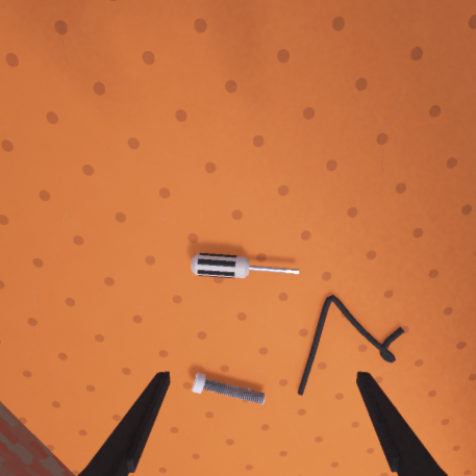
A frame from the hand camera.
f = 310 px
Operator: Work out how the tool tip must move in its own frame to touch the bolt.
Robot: left: 3.1 centimeters, down: 12.1 centimeters, forward: 12.5 centimeters
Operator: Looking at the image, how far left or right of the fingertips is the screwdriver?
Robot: left: 2.5 centimeters
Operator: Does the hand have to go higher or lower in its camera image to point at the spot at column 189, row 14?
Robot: up
